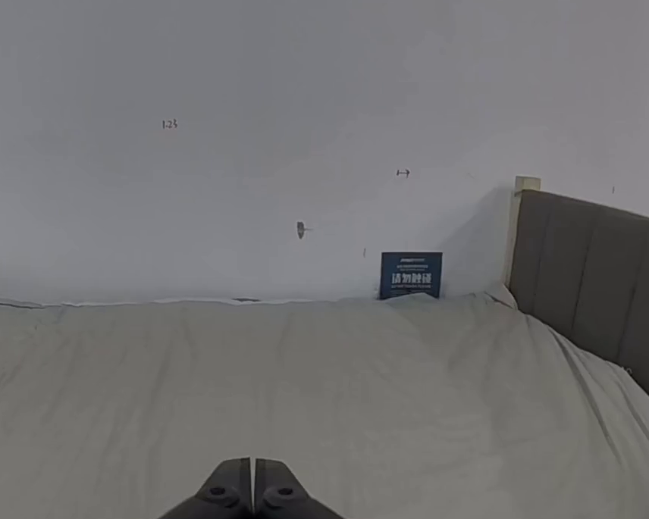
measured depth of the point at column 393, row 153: 112.8 cm
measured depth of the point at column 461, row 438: 54.7 cm
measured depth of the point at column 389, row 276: 120.4 cm
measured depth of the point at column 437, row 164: 114.8 cm
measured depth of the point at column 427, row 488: 45.9 cm
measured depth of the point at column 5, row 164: 99.4 cm
